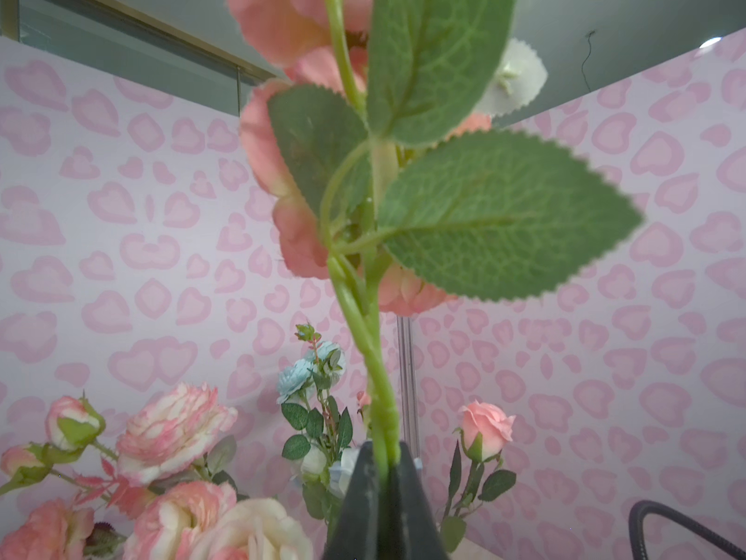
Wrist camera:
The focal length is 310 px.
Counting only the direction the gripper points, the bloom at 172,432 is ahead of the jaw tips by 0.08 meters.
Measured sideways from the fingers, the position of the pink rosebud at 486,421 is 0.11 meters to the right.
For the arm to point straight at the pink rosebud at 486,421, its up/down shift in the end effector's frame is 0.20 meters down.
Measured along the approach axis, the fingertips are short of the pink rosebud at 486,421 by 0.18 meters.
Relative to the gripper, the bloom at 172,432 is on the left.
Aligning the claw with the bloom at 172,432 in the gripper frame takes 0.14 meters to the left and 0.09 meters down.
